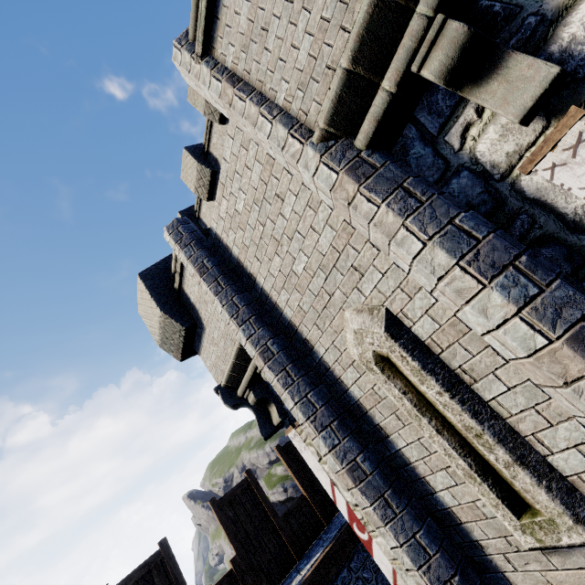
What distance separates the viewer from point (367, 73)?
2299mm

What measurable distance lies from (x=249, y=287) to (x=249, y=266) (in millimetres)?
398

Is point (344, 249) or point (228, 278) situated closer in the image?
point (344, 249)

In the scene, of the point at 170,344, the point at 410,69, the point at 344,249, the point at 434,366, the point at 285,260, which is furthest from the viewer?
the point at 170,344

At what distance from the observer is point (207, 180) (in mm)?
11344

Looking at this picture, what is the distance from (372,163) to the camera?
8.11 ft

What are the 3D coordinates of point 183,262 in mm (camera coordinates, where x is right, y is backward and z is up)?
(-2061, -5520, 561)

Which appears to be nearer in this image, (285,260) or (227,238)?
(285,260)

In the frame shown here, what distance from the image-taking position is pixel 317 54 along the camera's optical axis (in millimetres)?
2516

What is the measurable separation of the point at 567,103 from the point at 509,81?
15.0 inches

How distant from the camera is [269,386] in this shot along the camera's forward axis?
18.7 feet

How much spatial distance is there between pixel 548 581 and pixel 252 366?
4.13 m

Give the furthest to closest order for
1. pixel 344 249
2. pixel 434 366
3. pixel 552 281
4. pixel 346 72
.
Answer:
pixel 344 249, pixel 434 366, pixel 346 72, pixel 552 281

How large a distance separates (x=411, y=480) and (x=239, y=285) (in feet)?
12.2

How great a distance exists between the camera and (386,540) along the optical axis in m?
3.52

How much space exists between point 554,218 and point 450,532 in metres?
3.66

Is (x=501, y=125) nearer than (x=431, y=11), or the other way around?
(x=431, y=11)

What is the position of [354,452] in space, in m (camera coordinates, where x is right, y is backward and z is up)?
(0.79, -3.76, -2.06)

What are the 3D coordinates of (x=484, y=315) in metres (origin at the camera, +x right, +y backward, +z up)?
(1.34, -2.04, -0.16)

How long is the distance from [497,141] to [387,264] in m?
1.34

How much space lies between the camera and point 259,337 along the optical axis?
179 inches

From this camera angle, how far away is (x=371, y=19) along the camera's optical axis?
209cm

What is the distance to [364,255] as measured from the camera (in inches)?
128
